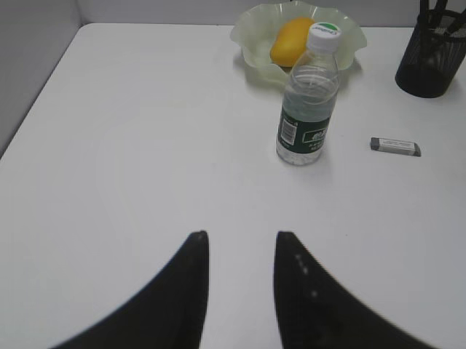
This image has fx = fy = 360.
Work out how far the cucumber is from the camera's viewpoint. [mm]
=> No cucumber in this image
